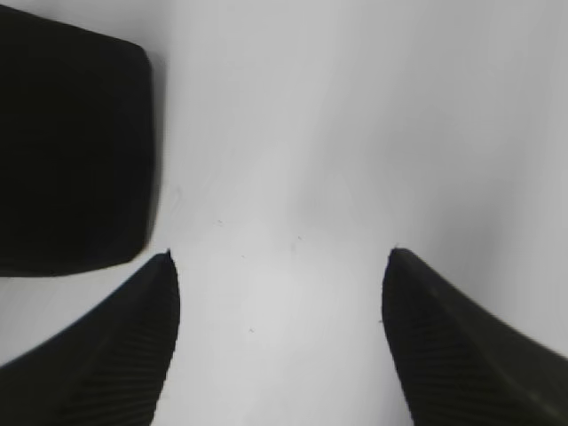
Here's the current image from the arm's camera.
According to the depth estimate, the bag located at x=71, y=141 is 23.7 centimetres from the camera.
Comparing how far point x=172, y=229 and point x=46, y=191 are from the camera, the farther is point x=172, y=229.
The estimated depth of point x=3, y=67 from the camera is 20.7 centimetres.
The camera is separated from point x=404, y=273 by 10.4 centimetres.
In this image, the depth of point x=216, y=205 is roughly 31.1 centimetres.
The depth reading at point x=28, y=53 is 22.0 centimetres.
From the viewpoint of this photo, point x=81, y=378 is 6.6 centimetres away.
